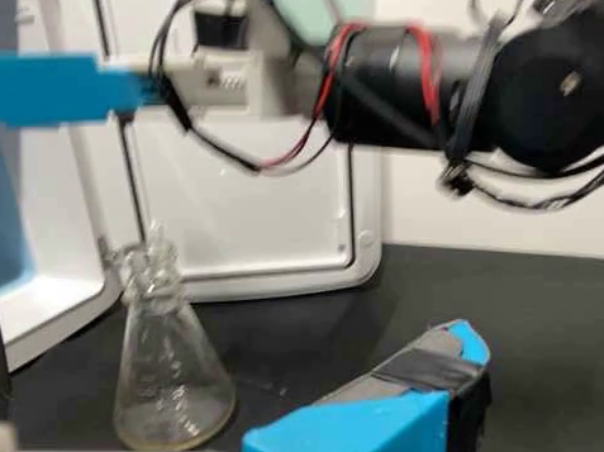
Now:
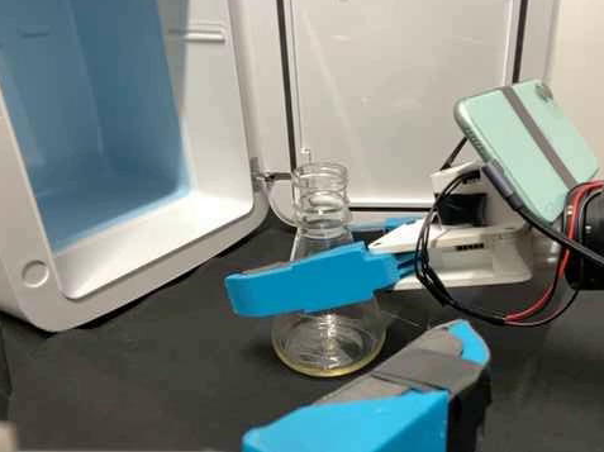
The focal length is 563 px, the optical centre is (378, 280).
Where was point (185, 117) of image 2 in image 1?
[23, 201]
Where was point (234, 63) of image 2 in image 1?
[70, 147]
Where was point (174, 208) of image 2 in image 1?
[18, 294]
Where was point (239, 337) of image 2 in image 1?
[85, 423]
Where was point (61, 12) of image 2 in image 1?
out of view
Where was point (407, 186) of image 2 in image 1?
[264, 250]
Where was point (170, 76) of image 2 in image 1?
[3, 162]
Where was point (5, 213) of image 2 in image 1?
out of view
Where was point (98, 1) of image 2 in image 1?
out of view
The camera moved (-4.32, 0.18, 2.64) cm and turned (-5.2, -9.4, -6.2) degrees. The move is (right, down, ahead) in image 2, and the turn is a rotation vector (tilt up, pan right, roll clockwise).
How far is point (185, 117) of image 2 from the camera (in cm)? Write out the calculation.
Same point in image 1: (23, 201)
Lens distortion: too large to triangulate
Depth ≈ 54.7 cm
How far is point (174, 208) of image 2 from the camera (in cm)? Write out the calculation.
Same point in image 1: (18, 294)
Lens distortion: too large to triangulate
Depth ≈ 55.7 cm
